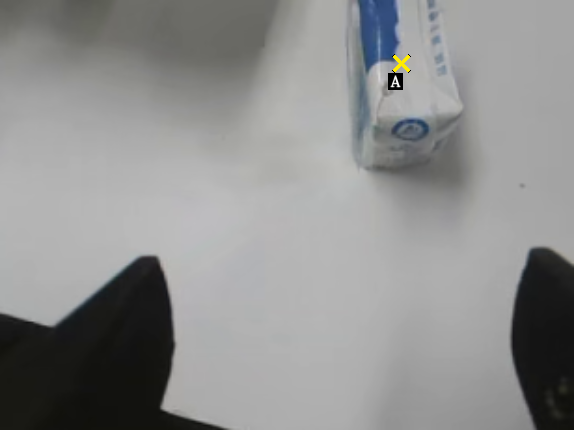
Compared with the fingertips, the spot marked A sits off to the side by 2.3 centimeters to the right.
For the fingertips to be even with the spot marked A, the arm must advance 13.1 centimeters.
